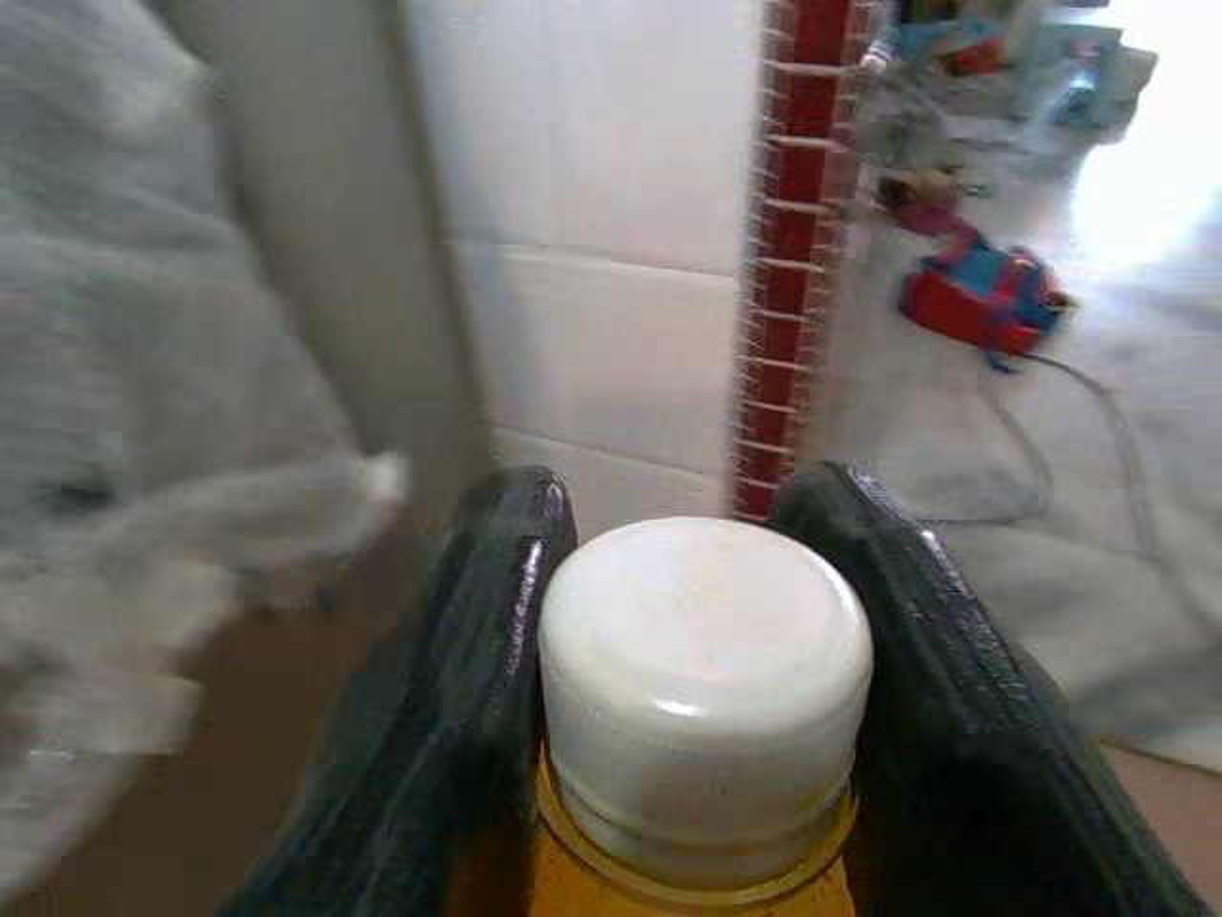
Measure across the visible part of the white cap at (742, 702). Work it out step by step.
True size ≈ 2.6 cm
Opposite edges: (545, 702), (865, 702)
Apparent size = 865 − 545 = 320 px
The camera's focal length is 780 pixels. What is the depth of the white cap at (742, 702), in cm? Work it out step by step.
Depth = focal length × true size / apparent size = 780 × 2.6 / 320 = 6.3 cm
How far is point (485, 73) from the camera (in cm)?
60.9
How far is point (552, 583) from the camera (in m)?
0.071
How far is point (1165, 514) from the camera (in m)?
1.013
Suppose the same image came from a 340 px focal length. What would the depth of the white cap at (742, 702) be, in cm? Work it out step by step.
Depth = focal length × true size / apparent size = 340 × 2.6 / 320 = 2.8 cm
